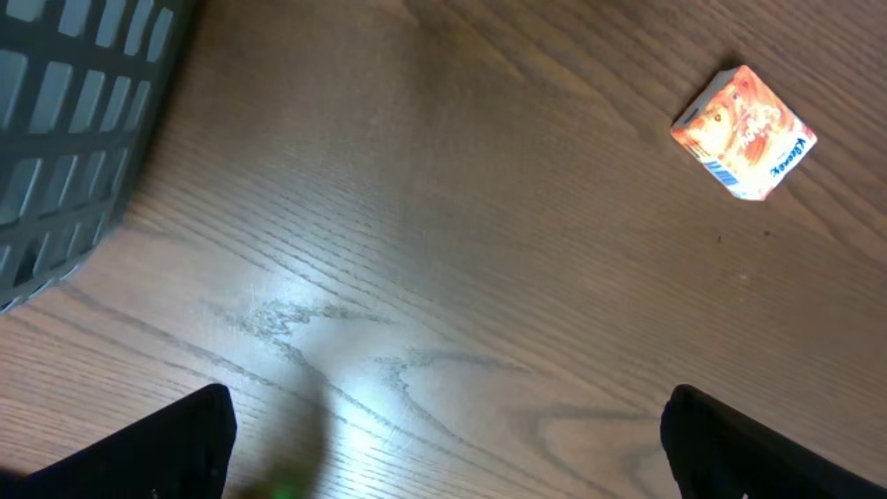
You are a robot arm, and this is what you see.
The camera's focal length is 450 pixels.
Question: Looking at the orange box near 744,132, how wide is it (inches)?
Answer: It's about 3.0 inches across.

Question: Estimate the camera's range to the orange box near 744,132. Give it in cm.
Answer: About 27.9 centimeters.

